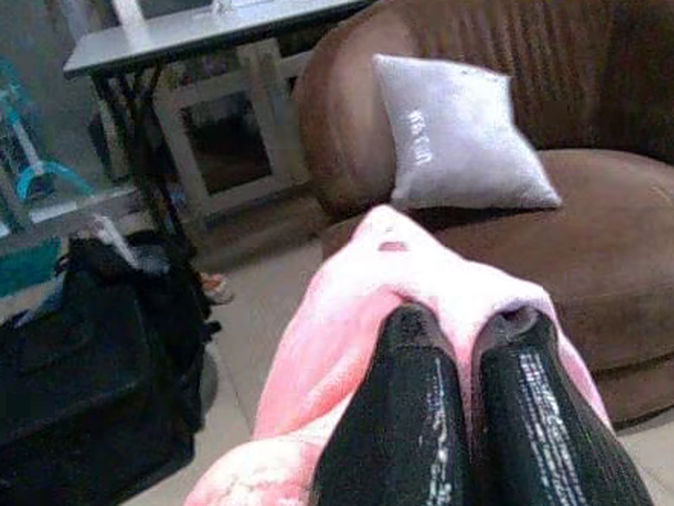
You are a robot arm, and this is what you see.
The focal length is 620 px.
How far back from the lens is pixel 102,73 (mm)? A rough figure will do. Digits only.
1239
Which of pixel 662,250 and pixel 197,438 is at the greater distance from the camera?
pixel 197,438
From pixel 197,438, how far is pixel 673,76 (mm)? A rough figure will do. Digits only.
1085
Estimate the camera's range to pixel 520,203. Report lengths in mm. A rough figure will do. Digits only.
927
Give me the direct distance from pixel 662,250 to pixel 638,38. Report lengths in mm. A rough figure will do. Digits only.
441
the depth at pixel 673,76 (mm)? A rough figure will do. Digits only.
1002
Give the depth of pixel 638,38 relative to the camera. Report lengths in mm. A rough figure will do. Digits only.
1058
Estimate how far from the lens pixel 436,116 is. Report lengths in mm. A rough figure will do. Digits only.
971
